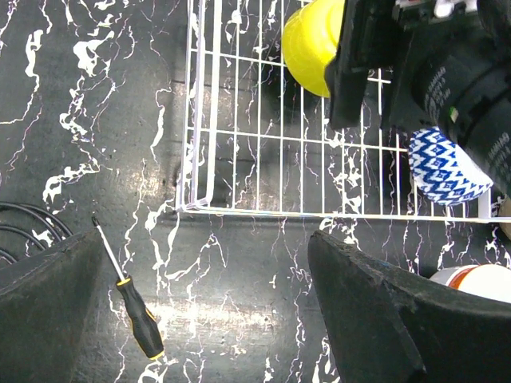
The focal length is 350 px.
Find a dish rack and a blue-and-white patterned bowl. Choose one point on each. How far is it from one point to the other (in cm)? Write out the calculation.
Dish rack: pixel (271, 165), depth ≈ 42.1 cm
Blue-and-white patterned bowl: pixel (449, 179), depth ≈ 39.0 cm
Offset in the image plane ≈ 20.0 cm
Depth offset = 42.1 − 39.0 = 3.1 cm
Distance = √(offset in the image plane² + depth offset²) = √(20.0² + 3.1²) = 20.2 cm
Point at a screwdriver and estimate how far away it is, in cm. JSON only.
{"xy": [144, 325], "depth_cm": 34.3}
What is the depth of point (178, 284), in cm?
37.8
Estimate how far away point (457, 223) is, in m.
0.49
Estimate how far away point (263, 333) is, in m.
0.40
